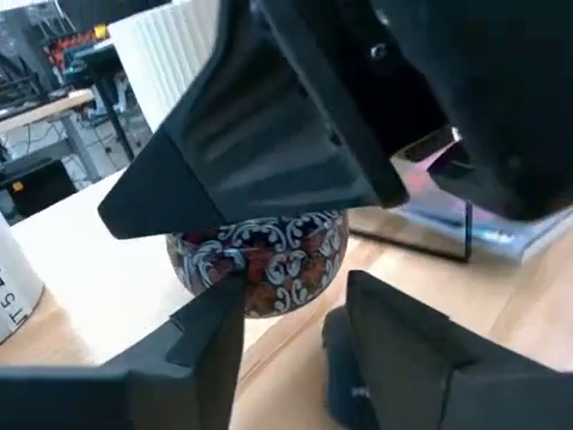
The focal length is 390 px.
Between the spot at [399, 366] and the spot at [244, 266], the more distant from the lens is the spot at [244, 266].
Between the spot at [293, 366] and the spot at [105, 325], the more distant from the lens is the spot at [293, 366].
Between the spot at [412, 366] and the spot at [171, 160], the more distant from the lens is the spot at [171, 160].
